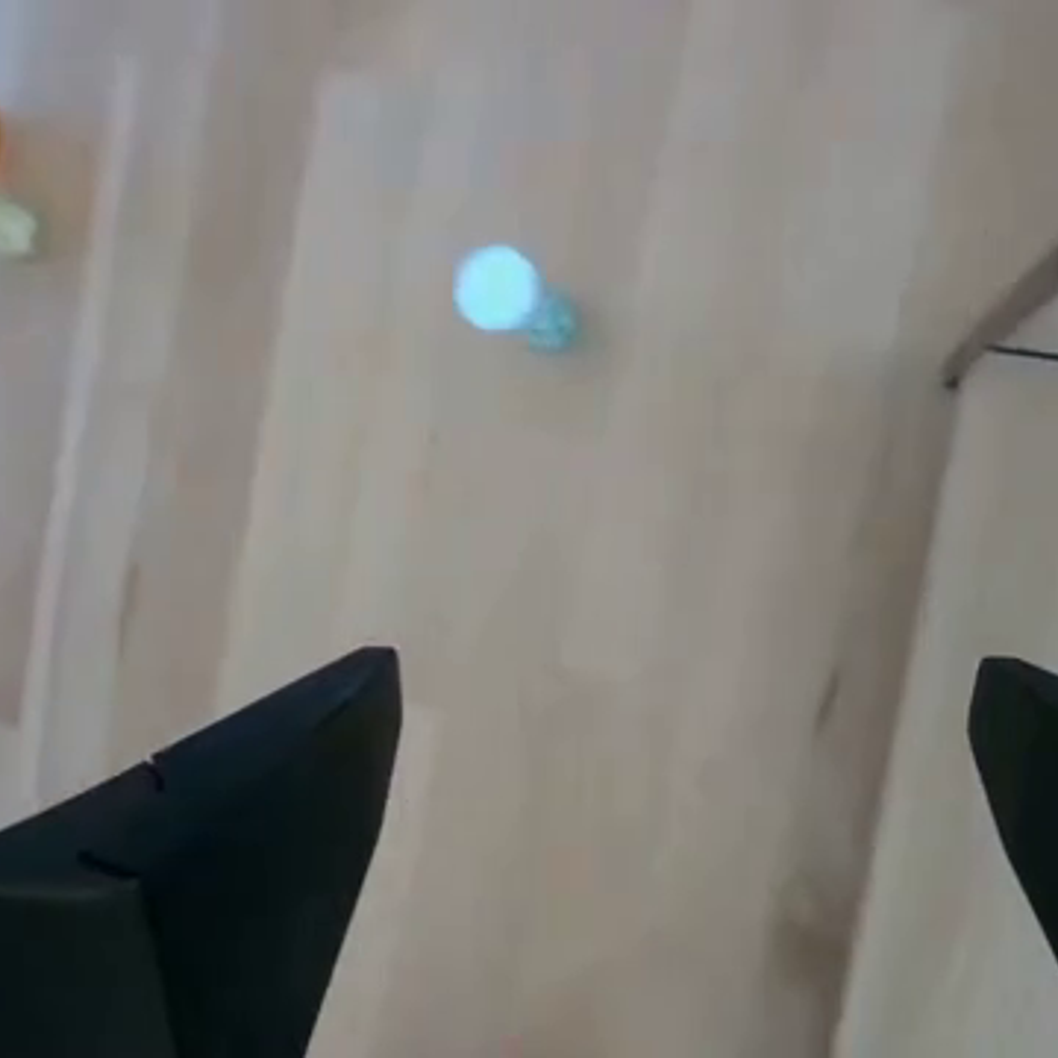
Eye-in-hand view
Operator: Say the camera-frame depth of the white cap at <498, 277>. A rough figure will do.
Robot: About 30 centimeters.
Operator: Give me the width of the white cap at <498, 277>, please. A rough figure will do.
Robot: Maybe 3 centimeters.
